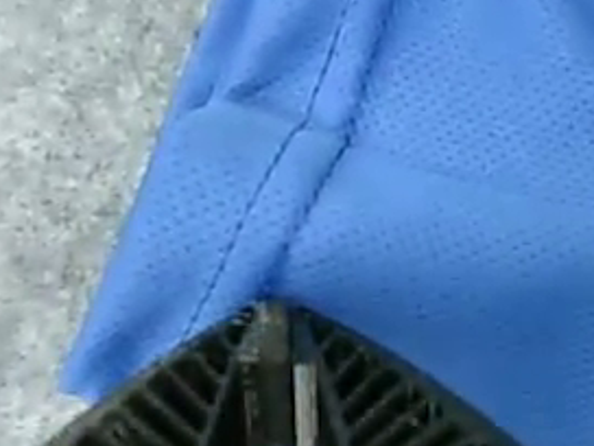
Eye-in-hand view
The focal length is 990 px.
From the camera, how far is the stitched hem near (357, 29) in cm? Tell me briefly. 13.0 cm from the camera.
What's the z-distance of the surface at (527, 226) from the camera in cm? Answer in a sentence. I'd estimate 13.1 cm.
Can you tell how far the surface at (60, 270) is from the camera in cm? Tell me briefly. Around 14.3 cm.
